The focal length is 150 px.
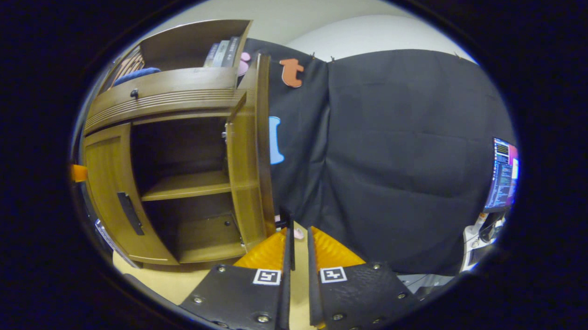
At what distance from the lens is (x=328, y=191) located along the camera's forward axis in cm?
111.7

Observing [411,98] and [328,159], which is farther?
[328,159]

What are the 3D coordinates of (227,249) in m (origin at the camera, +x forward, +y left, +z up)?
(0.418, 0.241, -0.340)

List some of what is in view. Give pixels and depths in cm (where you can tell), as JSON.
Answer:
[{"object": "small pink toy", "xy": [299, 234]}, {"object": "monitor", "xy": [503, 173]}, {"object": "shelf", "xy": [187, 185], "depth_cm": 36.0}]

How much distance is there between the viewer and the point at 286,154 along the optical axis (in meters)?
0.88

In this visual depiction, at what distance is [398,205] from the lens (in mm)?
662

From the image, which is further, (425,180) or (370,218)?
(370,218)

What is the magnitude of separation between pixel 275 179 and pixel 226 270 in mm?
813

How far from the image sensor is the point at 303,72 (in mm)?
893

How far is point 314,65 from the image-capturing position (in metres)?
0.92

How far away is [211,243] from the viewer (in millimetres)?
439

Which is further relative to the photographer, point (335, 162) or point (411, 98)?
point (335, 162)

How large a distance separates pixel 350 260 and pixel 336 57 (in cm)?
141.2

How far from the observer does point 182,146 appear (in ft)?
1.65

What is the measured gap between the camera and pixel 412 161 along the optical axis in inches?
23.31

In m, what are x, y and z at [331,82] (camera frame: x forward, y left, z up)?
(0.961, -0.285, 0.718)

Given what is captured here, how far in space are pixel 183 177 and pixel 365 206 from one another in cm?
99.5

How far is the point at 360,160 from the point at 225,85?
83.3 centimetres
